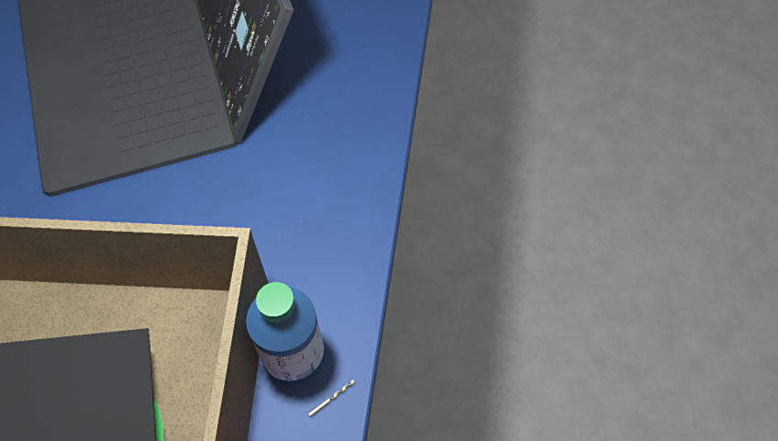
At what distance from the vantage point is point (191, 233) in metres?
0.690

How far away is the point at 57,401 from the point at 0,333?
0.156 m

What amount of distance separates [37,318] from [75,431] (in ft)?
0.571

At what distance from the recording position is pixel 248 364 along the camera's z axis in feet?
2.328

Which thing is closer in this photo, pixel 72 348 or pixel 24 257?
pixel 72 348

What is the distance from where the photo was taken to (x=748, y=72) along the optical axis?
80.07 inches

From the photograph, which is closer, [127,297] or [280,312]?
[280,312]

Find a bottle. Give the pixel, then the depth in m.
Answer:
[286,333], 0.659 m

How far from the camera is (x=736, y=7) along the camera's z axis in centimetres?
214.4

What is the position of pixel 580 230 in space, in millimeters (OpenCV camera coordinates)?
(438, 22, 1813)

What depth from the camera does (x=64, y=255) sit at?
74.3 cm

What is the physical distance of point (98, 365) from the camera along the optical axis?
27.06 inches

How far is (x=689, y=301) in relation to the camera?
5.649 feet

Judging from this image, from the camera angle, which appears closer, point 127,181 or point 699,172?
point 127,181

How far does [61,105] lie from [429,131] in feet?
3.806

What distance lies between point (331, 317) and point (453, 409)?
901 mm

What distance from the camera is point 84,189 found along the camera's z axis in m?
0.856

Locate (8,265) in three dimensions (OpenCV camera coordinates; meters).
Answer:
(-0.369, 0.043, 0.768)
